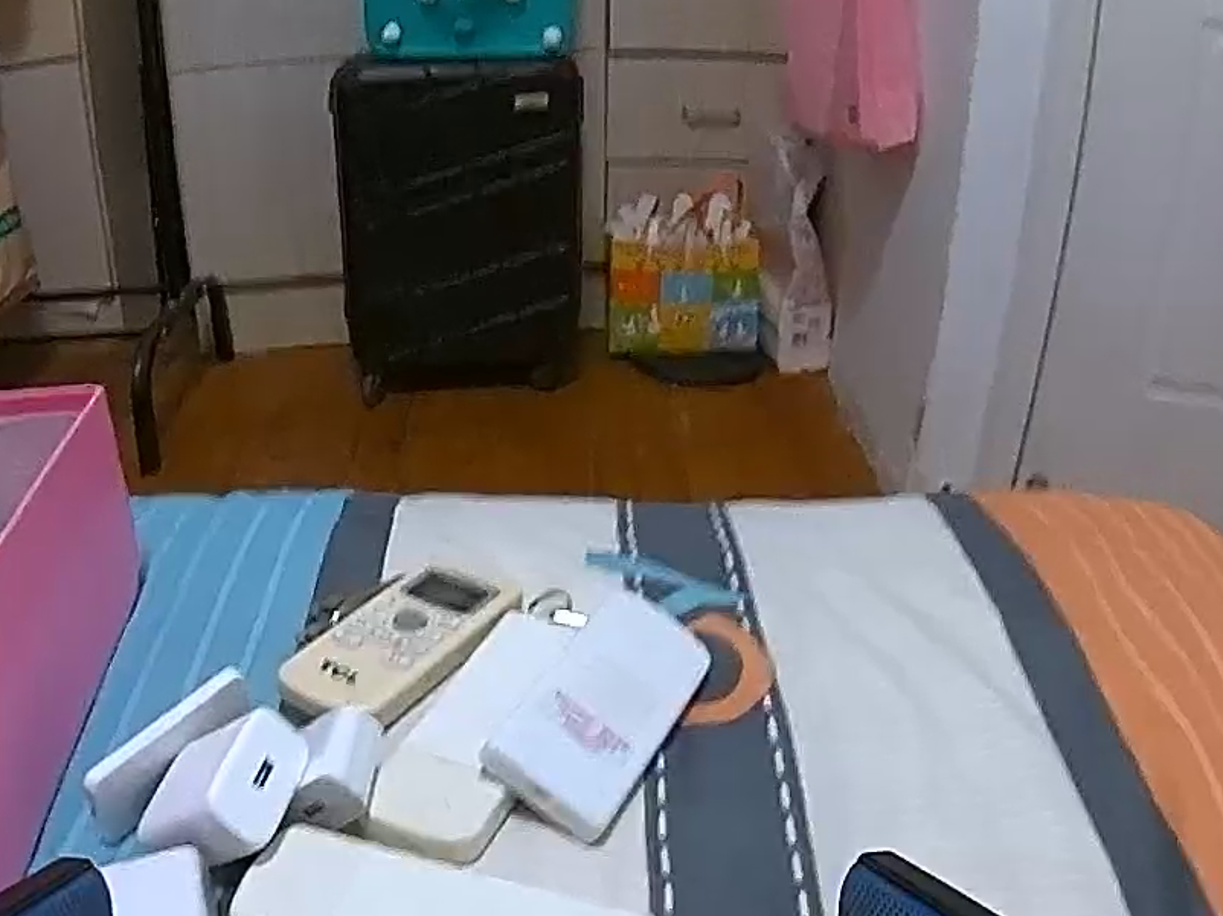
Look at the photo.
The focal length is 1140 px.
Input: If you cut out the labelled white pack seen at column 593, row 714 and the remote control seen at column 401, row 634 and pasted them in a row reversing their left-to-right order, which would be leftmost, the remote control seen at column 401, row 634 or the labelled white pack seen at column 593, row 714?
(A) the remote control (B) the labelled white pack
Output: (B) the labelled white pack
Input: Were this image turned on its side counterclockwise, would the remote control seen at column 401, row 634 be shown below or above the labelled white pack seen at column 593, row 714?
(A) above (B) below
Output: (B) below
